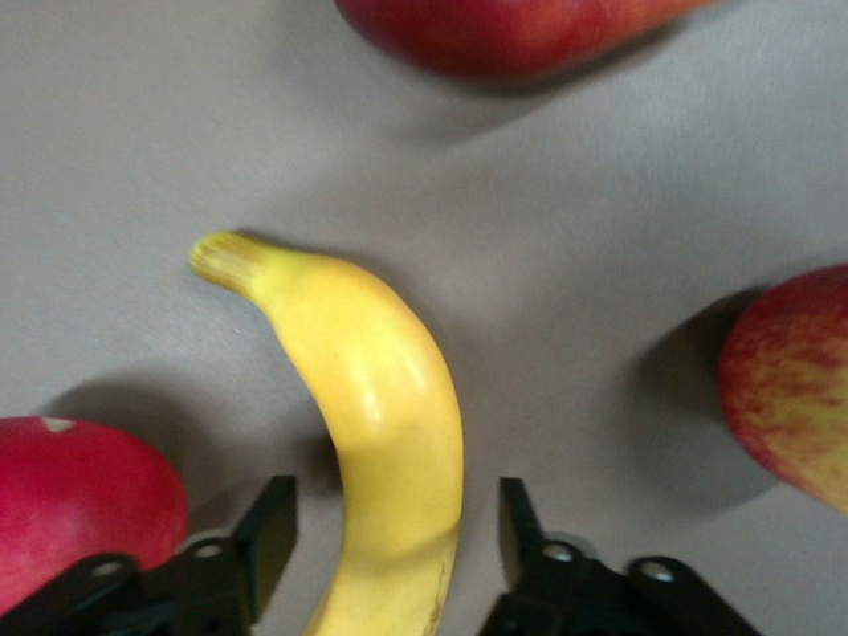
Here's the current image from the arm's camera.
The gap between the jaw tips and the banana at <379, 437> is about 1.6 inches.
